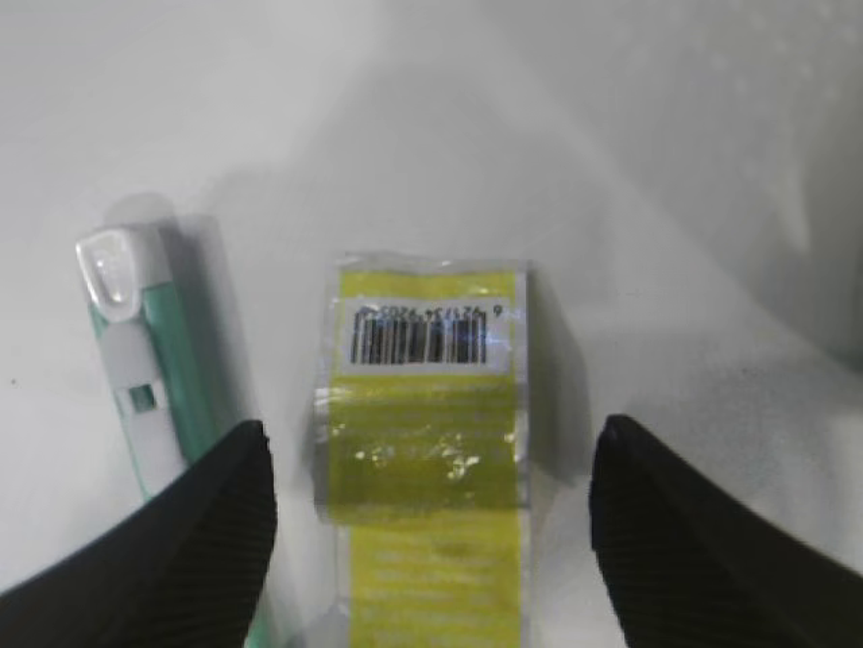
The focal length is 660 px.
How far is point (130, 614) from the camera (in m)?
0.07
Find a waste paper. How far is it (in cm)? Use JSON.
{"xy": [426, 459], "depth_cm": 11.6}
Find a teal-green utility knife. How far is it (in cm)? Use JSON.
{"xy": [161, 392], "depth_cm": 12.1}
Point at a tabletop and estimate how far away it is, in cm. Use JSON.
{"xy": [403, 122], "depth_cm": 12.6}
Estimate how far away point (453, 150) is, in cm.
12.5
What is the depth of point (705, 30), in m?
0.12
